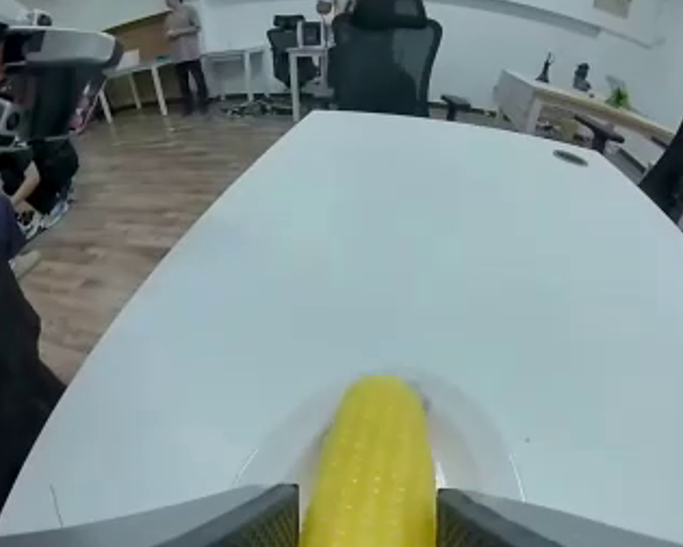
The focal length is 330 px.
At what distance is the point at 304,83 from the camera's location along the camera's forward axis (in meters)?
3.20

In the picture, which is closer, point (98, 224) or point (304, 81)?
point (98, 224)

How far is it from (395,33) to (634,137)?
3.61m

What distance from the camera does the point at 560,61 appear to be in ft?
10.85

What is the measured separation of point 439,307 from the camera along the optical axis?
0.821 ft

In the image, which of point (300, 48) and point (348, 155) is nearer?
point (348, 155)

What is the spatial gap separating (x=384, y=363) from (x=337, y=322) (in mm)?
49

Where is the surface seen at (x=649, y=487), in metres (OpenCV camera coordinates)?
(0.188, 0.123, 0.125)

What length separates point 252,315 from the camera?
0.25 metres

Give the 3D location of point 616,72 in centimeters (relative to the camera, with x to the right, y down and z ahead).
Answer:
(333.6, -266.3, 309.9)

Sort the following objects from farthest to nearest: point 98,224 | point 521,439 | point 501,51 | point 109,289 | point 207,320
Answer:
point 501,51
point 98,224
point 109,289
point 207,320
point 521,439

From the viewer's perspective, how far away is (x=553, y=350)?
0.21 metres

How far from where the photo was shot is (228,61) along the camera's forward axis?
397.1 centimetres

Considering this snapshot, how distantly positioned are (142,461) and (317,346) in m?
0.13

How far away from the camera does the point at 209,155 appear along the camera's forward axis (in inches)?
105.44

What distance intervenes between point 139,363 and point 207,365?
0.05 m

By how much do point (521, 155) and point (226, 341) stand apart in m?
0.56

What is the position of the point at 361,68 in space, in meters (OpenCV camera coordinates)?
(0.083, -0.996, 1.504)

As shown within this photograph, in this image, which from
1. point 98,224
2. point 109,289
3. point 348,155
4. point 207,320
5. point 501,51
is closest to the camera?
point 207,320

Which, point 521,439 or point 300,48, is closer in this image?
point 521,439

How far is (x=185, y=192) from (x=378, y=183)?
211.7cm

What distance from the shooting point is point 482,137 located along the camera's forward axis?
57.9 cm

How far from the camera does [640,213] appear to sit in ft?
1.26
